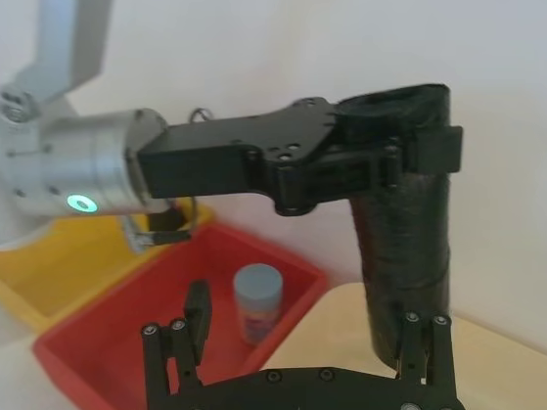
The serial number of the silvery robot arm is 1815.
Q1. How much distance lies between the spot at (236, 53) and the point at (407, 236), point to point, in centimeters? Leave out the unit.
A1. 28.9

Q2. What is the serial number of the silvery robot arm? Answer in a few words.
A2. Serial number 1815

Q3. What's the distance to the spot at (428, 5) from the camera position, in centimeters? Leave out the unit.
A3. 26.9

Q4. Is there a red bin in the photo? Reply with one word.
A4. Yes

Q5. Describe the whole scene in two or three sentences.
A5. A silvery robot arm with a black gripper reaches in from the left and holds a dark, roughly cylindrical object in front of a pale wall. Below it are a red bin containing a small container with a greyish-blue lid, and a yellow bin behind it. The black fingers of another gripper show along the bottom edge.

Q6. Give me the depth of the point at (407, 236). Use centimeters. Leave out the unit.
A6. 17.2

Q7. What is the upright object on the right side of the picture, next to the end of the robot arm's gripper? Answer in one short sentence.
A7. It is a dark, roughly cylindrical object with a shiny, wrinkled surface.

